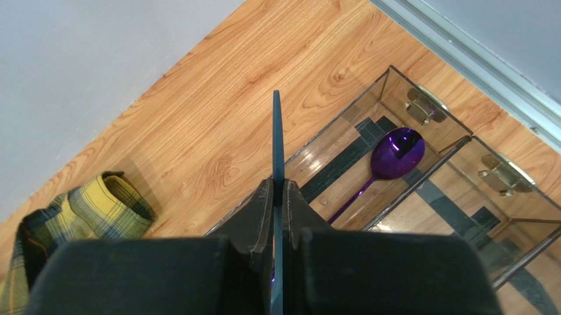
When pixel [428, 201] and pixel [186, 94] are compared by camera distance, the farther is pixel [186, 94].
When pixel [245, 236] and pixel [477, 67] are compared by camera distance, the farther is pixel [477, 67].
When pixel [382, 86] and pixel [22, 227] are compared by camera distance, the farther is pixel [22, 227].
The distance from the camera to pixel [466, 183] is 0.253 m.
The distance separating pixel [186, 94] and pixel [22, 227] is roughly 0.231 m.
